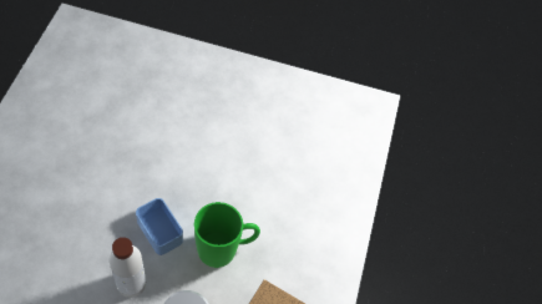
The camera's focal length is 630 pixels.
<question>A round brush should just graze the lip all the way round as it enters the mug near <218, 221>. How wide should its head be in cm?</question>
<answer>7.3</answer>
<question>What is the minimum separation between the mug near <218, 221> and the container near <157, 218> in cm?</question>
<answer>2.4</answer>
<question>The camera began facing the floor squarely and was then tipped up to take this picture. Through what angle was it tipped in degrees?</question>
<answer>33</answer>
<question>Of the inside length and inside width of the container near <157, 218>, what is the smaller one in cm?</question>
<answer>4.9</answer>
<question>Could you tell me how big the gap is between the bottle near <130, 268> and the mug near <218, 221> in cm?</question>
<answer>9.1</answer>
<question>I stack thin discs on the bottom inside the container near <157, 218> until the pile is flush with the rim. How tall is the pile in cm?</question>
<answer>3.5</answer>
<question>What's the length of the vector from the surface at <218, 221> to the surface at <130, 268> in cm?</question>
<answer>19.1</answer>
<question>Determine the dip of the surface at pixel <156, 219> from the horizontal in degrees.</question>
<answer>0</answer>
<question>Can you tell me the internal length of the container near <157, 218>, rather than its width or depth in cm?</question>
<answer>7.9</answer>
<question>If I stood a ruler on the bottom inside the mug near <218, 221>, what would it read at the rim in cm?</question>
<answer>9.9</answer>
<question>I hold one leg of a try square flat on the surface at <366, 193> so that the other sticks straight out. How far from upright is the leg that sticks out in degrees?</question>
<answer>0</answer>
